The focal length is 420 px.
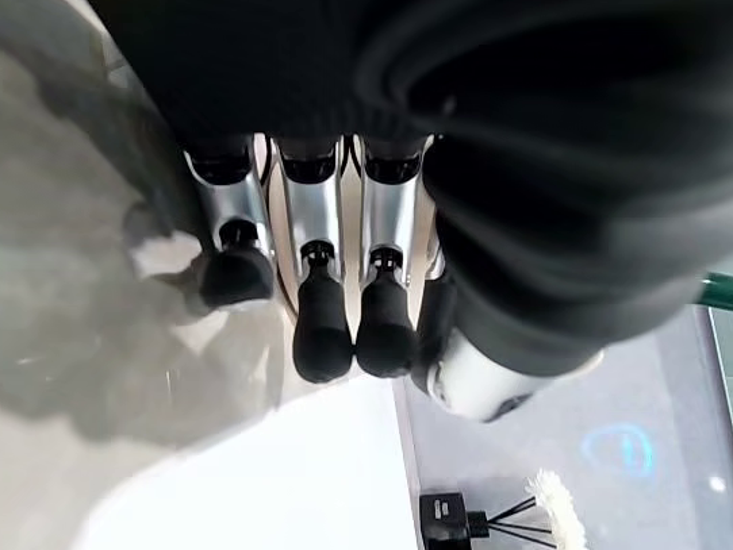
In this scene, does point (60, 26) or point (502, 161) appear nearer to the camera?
point (502, 161)

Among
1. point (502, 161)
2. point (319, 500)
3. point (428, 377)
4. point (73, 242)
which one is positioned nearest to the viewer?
point (502, 161)

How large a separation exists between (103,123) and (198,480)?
3.51 inches

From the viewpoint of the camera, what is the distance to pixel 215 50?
2.59 inches

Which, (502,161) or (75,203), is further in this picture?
(75,203)

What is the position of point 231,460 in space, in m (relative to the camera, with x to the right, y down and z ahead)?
(-0.040, 0.055, 0.120)

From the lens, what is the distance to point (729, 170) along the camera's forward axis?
49 mm

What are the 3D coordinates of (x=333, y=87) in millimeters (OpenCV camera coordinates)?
(-5, -29, 69)

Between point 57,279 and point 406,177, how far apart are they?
86 millimetres

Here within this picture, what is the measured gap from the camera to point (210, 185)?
0.354 feet

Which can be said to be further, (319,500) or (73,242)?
(319,500)

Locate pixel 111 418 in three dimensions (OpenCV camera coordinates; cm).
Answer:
(-5.2, 3.0, 8.4)

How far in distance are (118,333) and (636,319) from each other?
0.328 feet

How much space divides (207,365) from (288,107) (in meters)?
0.077

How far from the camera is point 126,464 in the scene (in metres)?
0.085

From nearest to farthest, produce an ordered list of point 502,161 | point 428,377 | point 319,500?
1. point 502,161
2. point 428,377
3. point 319,500

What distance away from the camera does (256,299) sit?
114mm

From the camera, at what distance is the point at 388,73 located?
6.3 centimetres

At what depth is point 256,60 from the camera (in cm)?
6.6

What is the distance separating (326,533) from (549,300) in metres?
0.152

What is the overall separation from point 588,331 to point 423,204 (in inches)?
3.67

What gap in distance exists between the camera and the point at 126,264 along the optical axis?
9.6cm

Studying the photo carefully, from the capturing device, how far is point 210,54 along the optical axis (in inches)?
2.63
